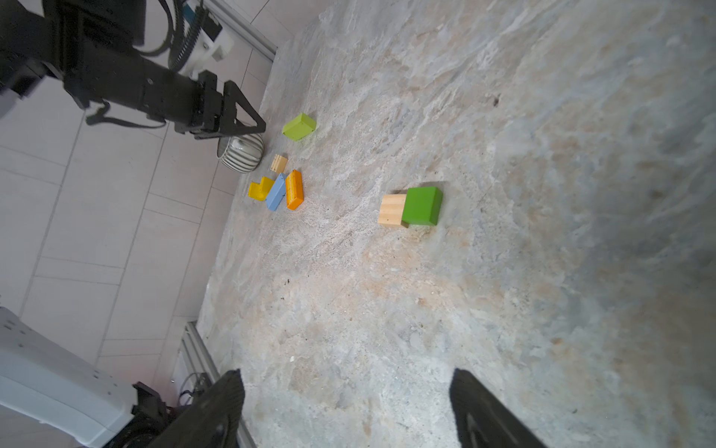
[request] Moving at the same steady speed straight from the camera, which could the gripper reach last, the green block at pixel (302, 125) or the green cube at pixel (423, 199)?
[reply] The green block.
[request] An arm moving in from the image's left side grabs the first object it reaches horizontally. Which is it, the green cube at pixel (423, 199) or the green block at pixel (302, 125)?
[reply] The green block.
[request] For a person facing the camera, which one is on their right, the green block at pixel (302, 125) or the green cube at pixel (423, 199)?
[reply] The green block.
